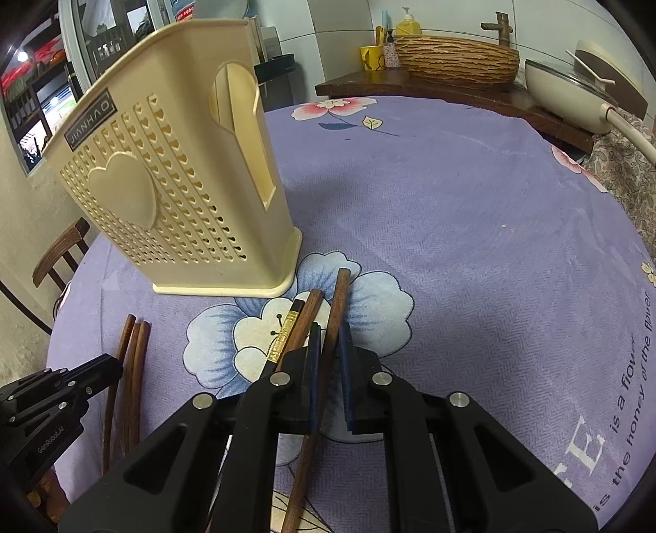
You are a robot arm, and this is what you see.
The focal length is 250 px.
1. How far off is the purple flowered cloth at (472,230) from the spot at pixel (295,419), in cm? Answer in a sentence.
I'd say 16.6 centimeters.
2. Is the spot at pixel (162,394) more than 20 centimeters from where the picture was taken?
No.
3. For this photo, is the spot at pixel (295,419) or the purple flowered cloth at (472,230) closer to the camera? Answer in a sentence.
The spot at pixel (295,419) is the nearer one.
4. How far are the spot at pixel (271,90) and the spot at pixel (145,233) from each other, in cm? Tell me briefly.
Somewhere around 75.8 centimeters.
